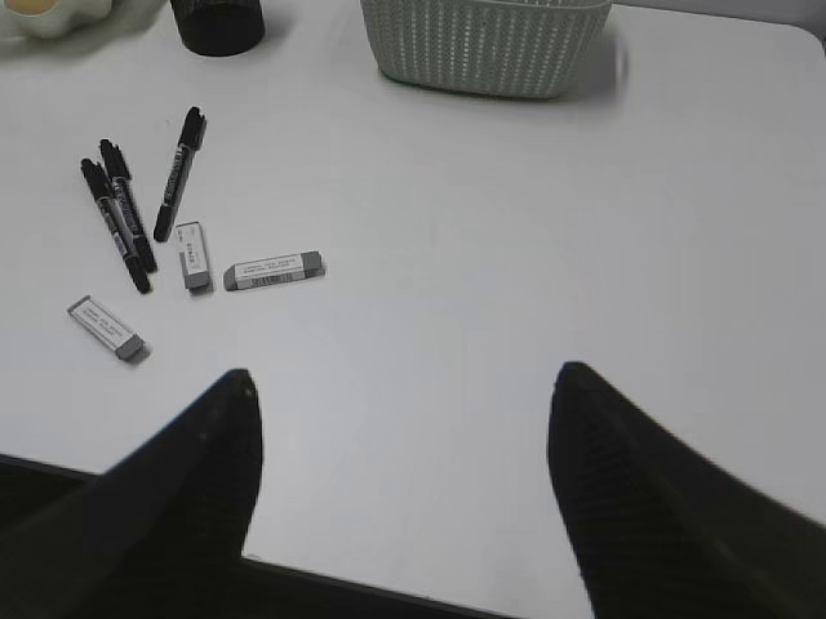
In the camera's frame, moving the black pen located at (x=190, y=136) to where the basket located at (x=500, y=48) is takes 23.7 cm to the right, 7.1 cm up and 0.9 cm forward.
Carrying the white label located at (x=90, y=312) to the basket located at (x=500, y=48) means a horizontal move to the right in the frame.
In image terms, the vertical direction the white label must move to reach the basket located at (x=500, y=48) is up.
